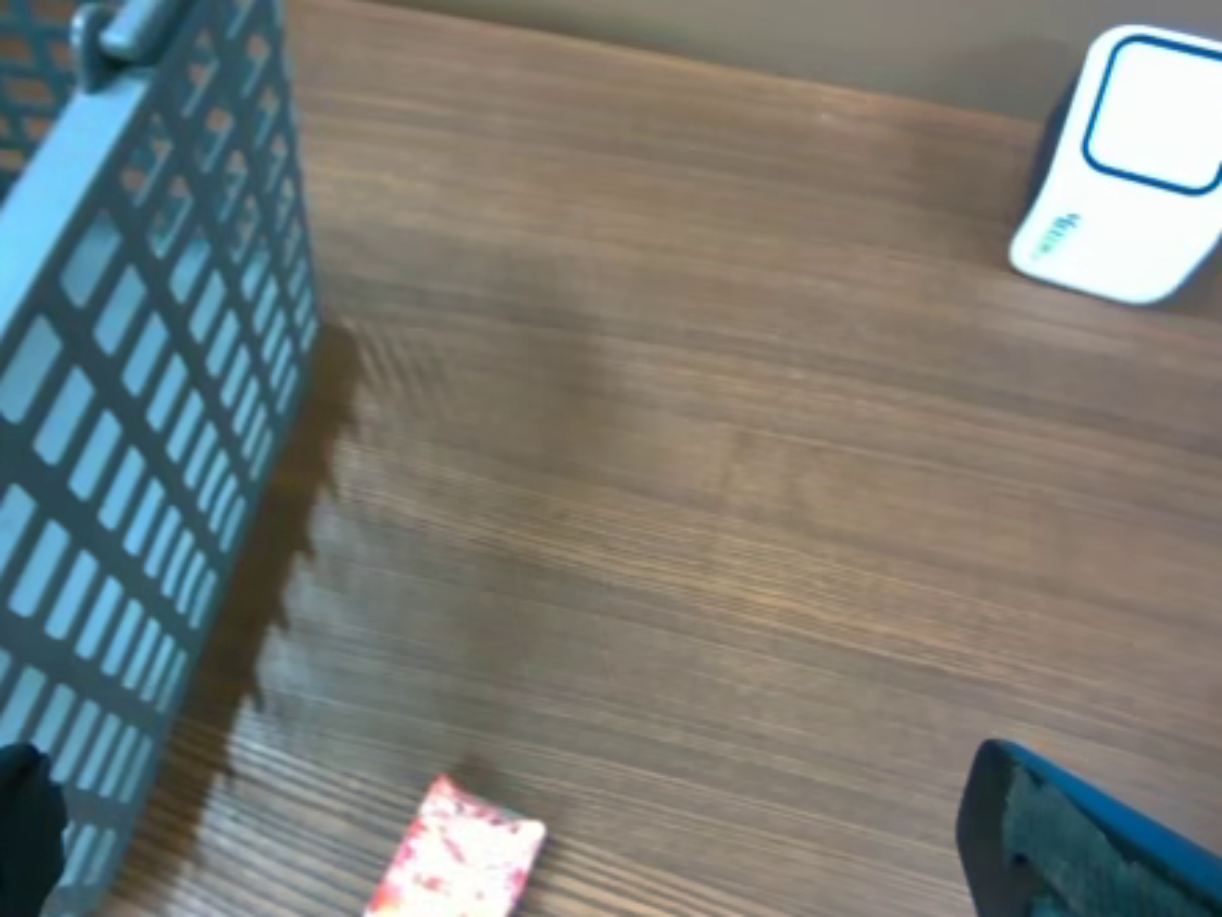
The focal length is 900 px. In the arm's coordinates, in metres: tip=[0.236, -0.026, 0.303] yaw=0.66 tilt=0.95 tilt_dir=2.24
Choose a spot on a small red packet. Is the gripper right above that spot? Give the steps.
Small red packet: pixel (451, 876)
Going straight down, the gripper lands at: (510, 910)
Gap right in the image ≈ -0.024 m
Gap up in the image ≈ 0.012 m
Image right, in the arm's axes = (cos(yaw), sin(yaw)) = (cos(0.66), sin(0.66)) = (0.790, 0.613)
Image up, in the arm's axes = (-sin(yaw), cos(yaw)) = (-0.613, 0.790)
Move = gap right × image right + gap up × image up = -0.024 × (0.790, 0.613) + 0.012 × (-0.613, 0.790) = (-0.026, -0.005) m
Goal = tip + move = (0.236, -0.026) + (-0.026, -0.005) = (0.210, -0.031) m
Distance to move = √((-0.026)² + (-0.005)²) = 0.026 m
Lined up (within 0.02 m)? 0.026 ≥ 0.02, so no
